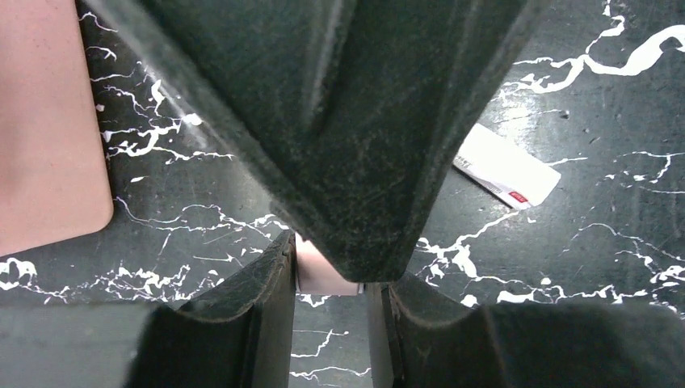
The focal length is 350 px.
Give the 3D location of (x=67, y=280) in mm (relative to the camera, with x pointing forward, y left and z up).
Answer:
(258, 201, -62)

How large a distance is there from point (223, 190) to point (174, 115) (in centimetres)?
6.3

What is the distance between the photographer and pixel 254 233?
0.747ft

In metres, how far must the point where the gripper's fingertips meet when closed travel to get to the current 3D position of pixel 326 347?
0.103

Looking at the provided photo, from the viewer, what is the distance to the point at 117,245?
0.248 metres

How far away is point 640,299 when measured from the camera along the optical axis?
0.611ft

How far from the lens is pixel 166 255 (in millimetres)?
241

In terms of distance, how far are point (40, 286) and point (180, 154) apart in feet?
0.512

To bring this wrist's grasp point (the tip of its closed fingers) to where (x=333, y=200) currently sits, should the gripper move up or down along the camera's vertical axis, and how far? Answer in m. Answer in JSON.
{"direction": "up", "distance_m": 0.017}

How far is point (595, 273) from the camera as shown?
0.190 metres

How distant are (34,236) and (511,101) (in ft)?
0.893

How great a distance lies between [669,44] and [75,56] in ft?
1.149

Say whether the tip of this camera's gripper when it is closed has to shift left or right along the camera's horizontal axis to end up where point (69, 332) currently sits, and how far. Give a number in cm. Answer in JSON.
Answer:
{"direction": "left", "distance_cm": 2.2}

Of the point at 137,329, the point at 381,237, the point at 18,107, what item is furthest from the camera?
the point at 18,107

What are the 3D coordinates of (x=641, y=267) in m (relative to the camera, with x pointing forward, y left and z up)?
(0.186, -0.165, -0.038)

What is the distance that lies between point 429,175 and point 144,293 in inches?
9.91

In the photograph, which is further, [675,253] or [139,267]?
[139,267]

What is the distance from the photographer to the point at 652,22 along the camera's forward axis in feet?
0.595

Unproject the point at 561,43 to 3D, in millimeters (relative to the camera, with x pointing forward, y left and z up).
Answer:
(190, -124, 85)

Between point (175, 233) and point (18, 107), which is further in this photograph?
point (175, 233)

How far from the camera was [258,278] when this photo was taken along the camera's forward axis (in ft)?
0.298

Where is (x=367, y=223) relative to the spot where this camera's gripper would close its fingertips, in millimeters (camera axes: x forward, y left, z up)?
(-91, -8, 13)

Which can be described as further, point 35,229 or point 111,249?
point 111,249

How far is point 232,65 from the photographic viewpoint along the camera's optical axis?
4.2 centimetres

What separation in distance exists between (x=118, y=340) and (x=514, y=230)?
8.10 inches

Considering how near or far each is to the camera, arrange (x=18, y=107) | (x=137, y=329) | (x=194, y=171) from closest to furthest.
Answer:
(x=137, y=329), (x=18, y=107), (x=194, y=171)

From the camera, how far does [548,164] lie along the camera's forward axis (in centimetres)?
19.3
